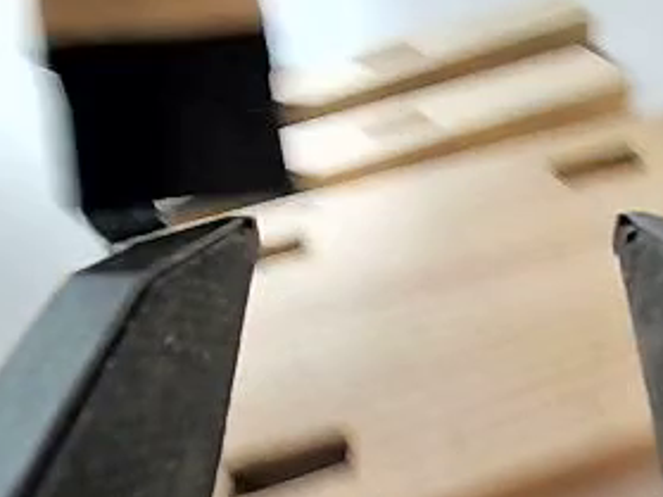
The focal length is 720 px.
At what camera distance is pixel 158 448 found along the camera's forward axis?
0.078 metres

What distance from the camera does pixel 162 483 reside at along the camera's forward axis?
0.079 metres

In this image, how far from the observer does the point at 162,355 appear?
0.079 metres

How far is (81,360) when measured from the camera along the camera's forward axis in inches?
2.71
